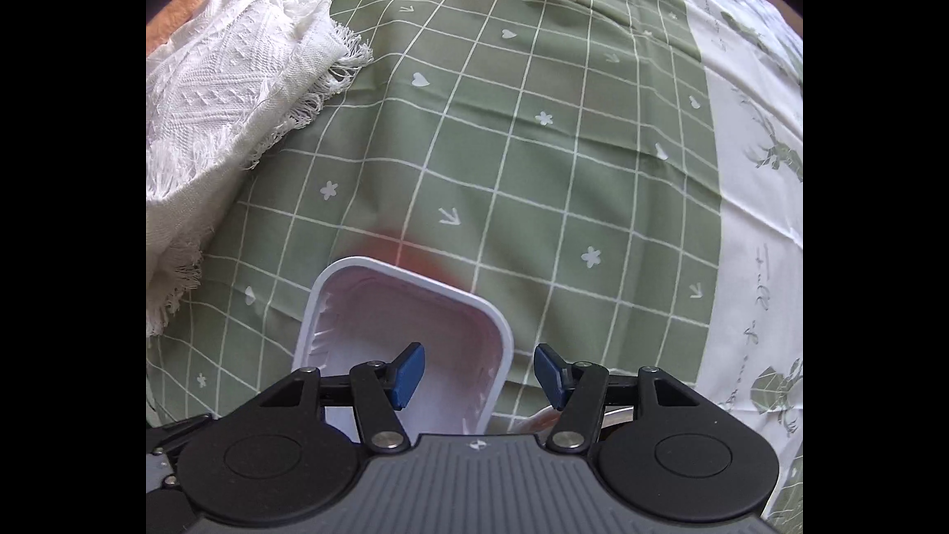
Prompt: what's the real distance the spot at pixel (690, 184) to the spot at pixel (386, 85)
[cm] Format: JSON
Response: {"value_cm": 26.1}

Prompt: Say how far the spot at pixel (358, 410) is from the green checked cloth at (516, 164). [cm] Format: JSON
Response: {"value_cm": 18.9}

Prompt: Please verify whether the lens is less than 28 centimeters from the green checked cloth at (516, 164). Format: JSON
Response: {"value": true}

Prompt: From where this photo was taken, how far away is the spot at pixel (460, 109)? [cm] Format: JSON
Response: {"value_cm": 20.7}

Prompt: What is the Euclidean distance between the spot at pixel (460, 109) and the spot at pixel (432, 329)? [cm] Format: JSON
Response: {"value_cm": 16.2}

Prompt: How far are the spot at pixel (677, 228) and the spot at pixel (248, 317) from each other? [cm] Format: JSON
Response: {"value_cm": 35.4}

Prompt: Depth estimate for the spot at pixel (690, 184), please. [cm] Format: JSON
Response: {"value_cm": 20.8}

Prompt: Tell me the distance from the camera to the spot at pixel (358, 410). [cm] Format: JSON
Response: {"value_cm": 6.7}

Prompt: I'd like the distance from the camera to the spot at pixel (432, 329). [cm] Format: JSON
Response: {"value_cm": 19.4}

